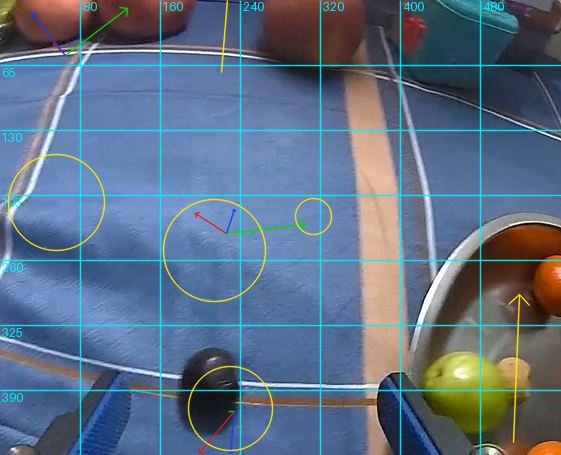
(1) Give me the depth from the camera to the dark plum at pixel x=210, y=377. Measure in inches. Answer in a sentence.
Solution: The picture puts the dark plum at pixel x=210, y=377 at a depth of 6.0 inches.
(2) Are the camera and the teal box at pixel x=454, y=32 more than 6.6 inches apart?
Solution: yes
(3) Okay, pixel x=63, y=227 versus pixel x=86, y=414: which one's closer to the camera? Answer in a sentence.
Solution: Out of pixel x=63, y=227 and pixel x=86, y=414, closest to the camera is pixel x=86, y=414.
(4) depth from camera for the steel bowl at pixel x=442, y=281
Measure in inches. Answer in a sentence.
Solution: Measured from the camera, the steel bowl at pixel x=442, y=281 is 6.9 inches away.
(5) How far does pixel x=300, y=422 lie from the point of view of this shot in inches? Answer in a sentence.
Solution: By my estimate, pixel x=300, y=422 is 6.5 inches from the camera.
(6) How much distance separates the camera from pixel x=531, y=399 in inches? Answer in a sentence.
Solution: Seen from the camera, pixel x=531, y=399 lies at a depth of 7.4 inches.
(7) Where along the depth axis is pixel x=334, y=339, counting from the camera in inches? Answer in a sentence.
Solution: The distance from the camera to pixel x=334, y=339 is 7.2 inches.
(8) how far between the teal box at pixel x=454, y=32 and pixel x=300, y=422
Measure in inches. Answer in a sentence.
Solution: From the teal box at pixel x=454, y=32 to pixel x=300, y=422 it is 11.0 inches.
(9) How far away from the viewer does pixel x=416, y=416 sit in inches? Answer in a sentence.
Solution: The distance from the camera to pixel x=416, y=416 is 3.5 inches.
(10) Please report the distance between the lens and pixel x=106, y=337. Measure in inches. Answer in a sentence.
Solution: From the lens, pixel x=106, y=337 is about 6.6 inches away.
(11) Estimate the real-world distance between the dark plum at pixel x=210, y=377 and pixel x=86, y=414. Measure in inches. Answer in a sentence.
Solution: distance from the dark plum at pixel x=210, y=377 to pixel x=86, y=414 is roughly 3.2 inches
